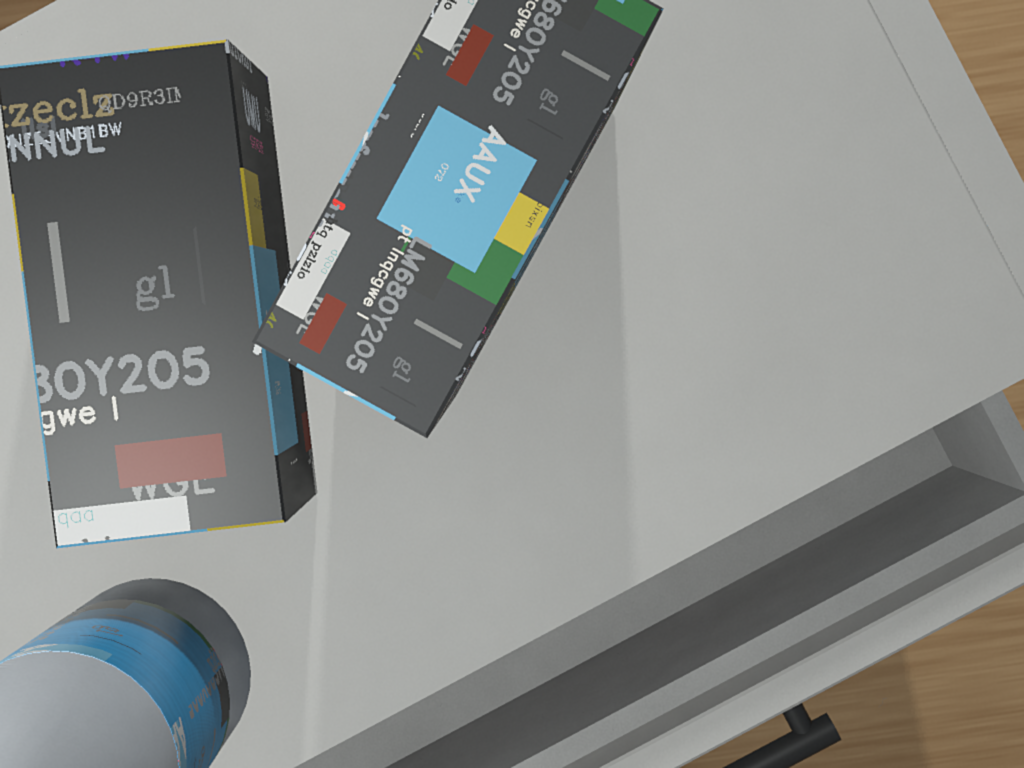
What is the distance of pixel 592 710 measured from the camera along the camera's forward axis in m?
0.60

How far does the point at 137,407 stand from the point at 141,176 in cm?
6.0

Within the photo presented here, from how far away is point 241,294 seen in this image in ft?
1.50

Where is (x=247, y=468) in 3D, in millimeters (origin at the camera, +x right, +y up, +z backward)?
(-69, -22, -461)

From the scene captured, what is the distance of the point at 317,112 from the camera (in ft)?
1.74

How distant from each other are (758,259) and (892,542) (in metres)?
0.13

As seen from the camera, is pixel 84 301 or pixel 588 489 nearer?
pixel 84 301

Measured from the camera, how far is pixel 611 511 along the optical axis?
53.7 cm

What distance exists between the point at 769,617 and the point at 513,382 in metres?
0.13

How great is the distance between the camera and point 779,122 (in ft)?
1.74

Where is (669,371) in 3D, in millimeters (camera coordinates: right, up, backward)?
(48, 4, -535)

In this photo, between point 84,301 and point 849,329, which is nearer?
point 84,301

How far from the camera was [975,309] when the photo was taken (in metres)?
0.53

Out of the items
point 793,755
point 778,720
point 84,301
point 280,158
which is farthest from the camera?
point 778,720

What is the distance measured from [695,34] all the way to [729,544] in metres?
0.23

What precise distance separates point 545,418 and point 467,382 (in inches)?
1.03

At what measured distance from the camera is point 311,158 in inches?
20.95

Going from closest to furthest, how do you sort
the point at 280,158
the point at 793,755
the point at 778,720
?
the point at 280,158 → the point at 793,755 → the point at 778,720

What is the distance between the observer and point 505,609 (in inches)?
21.18

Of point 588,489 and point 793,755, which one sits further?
point 793,755

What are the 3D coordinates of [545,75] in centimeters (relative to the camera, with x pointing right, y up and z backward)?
(0.7, 6.2, -35.4)

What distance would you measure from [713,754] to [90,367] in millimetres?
621

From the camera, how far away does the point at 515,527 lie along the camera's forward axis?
0.54 metres
